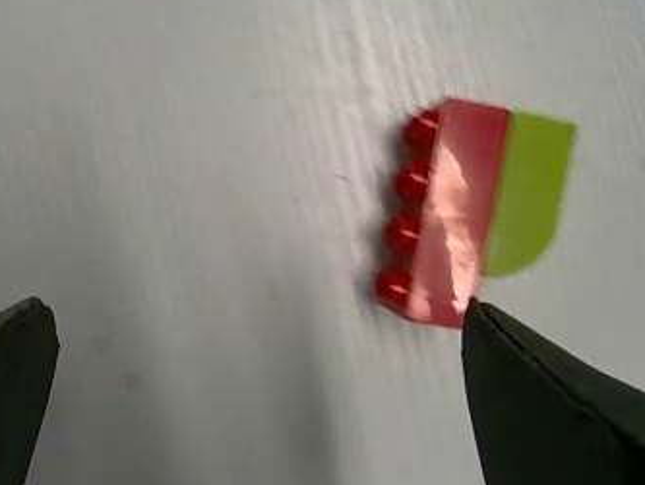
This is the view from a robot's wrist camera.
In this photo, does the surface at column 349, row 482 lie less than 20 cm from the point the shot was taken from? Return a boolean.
False

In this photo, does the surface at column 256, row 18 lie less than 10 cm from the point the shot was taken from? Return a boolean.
False

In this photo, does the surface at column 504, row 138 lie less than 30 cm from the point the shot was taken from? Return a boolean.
True

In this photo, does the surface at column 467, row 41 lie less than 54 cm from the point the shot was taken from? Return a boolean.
True

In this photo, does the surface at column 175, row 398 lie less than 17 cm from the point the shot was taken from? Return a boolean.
False

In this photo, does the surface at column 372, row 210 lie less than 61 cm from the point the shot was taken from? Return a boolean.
True

